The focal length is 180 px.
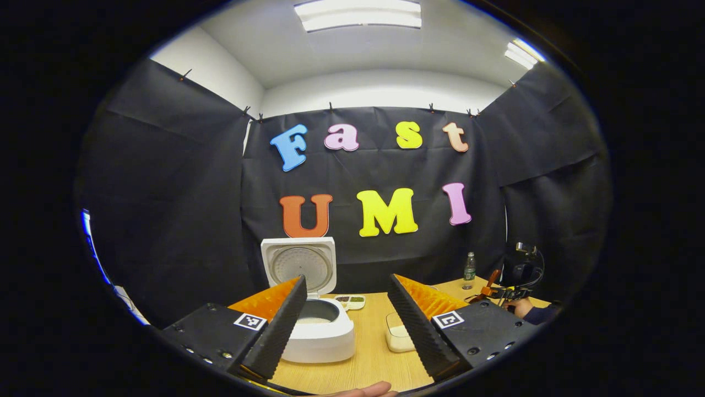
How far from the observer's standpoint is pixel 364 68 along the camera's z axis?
144.8 centimetres

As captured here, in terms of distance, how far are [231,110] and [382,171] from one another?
3.660 feet

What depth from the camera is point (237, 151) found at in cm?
92.0

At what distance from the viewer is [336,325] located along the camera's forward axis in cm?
30.1

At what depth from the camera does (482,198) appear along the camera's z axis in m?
0.958

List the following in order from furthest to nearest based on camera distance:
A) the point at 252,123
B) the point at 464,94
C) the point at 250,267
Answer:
the point at 464,94 → the point at 252,123 → the point at 250,267

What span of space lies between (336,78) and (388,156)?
142.7 cm

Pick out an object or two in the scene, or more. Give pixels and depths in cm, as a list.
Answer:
- rice cooker (322, 331): 27.9 cm

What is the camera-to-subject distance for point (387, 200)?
1015mm

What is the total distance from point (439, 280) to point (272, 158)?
138.9 cm

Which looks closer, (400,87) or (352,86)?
(400,87)

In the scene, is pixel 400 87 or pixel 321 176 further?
pixel 400 87

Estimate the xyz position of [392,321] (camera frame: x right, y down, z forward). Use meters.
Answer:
(0.158, 0.526, 0.515)

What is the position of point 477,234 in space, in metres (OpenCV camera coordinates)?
(0.837, 0.243, 0.927)

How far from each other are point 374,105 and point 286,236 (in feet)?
3.952

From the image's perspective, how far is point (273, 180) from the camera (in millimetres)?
1023

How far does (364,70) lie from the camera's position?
1457 mm

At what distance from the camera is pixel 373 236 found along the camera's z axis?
98.1 cm
